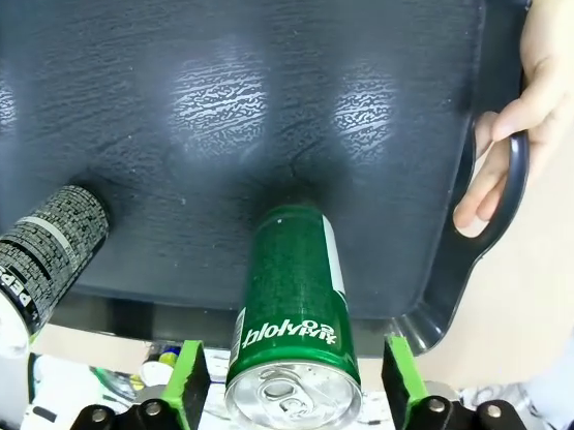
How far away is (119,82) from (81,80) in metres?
0.03

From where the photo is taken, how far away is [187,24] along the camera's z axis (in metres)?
0.22

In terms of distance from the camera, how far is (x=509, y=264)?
46.2 centimetres

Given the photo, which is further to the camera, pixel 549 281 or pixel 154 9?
pixel 549 281

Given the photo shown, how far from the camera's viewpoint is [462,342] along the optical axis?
0.52m

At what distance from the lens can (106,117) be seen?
241mm

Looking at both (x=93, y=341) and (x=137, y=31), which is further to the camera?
(x=93, y=341)

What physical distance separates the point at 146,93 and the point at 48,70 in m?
0.09

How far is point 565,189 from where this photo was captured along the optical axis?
414 millimetres

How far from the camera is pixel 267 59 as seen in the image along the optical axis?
0.770 feet

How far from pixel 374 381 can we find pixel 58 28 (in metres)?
0.61

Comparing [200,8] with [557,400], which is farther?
[557,400]

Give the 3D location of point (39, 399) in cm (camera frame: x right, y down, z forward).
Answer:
(-53.5, 38.4, 61.1)

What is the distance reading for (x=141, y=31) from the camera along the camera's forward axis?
0.730ft

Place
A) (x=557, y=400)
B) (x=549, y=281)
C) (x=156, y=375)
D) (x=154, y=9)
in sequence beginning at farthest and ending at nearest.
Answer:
(x=557, y=400) > (x=549, y=281) > (x=156, y=375) > (x=154, y=9)

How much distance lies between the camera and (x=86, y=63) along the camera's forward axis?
0.23 metres

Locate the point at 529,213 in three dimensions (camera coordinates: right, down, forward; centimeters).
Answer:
(32.2, -0.6, 43.0)

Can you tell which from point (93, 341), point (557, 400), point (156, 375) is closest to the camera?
point (156, 375)

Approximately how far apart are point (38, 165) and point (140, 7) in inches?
5.75

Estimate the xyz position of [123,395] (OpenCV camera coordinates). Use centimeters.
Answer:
(-38.8, 41.6, 75.5)

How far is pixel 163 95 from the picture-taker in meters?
0.24

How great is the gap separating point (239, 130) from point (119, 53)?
0.10 m

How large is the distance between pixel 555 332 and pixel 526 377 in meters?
0.11
